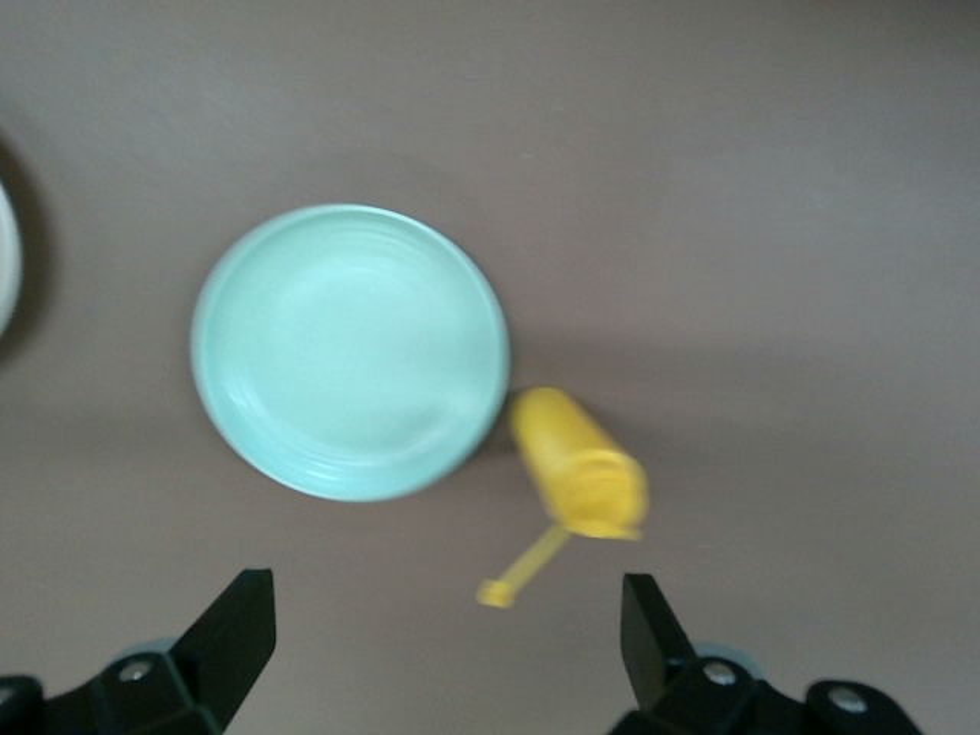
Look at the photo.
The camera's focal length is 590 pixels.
Question: left or right of the jaws: the mint-green plate at (352,359)
Format: JSON
Answer: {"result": "left"}

Question: How far away from the viewer does the mint-green plate at (352,359) sit (centimetres)? Format: JSON
Answer: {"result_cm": 40.9}

